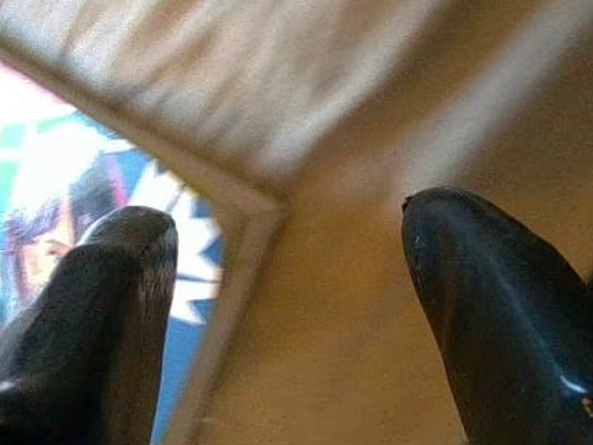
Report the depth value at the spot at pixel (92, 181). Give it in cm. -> 15.2 cm, roughly.
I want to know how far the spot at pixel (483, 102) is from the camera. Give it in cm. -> Its depth is about 12.2 cm.
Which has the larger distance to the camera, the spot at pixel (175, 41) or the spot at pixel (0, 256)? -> My answer is the spot at pixel (0, 256).
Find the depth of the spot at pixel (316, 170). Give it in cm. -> The depth is 13.0 cm.
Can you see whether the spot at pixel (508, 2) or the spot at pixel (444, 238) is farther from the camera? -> That would be the spot at pixel (508, 2).
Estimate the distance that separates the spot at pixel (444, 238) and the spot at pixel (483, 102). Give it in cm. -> ~5.1 cm
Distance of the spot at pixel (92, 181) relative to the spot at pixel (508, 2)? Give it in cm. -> Roughly 11.2 cm in a straight line.
